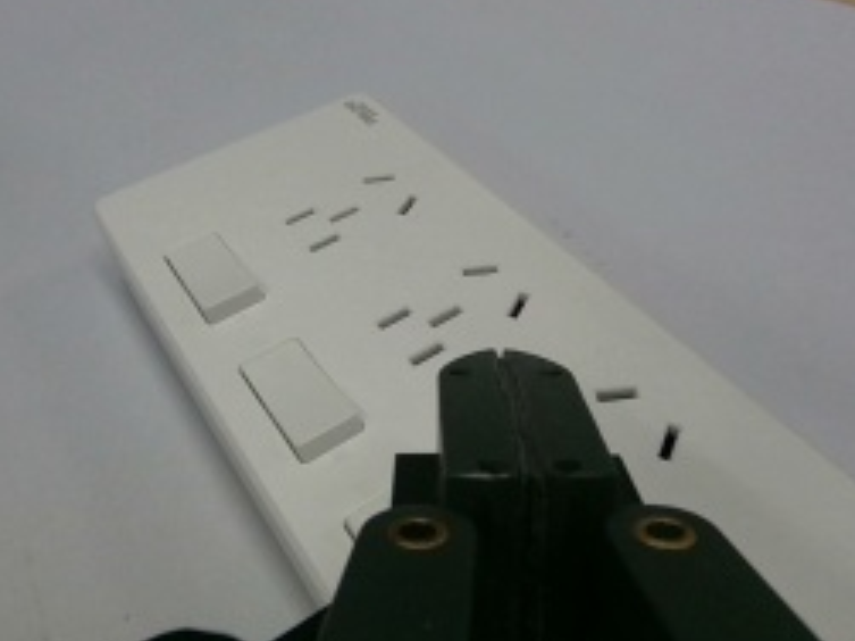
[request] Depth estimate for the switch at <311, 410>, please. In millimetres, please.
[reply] approx. 142 millimetres
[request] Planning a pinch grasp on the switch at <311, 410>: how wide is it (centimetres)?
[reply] approx. 1.3 centimetres
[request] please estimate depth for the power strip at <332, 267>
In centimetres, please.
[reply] approx. 16.9 centimetres
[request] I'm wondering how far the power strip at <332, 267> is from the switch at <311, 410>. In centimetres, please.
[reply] approx. 4.1 centimetres
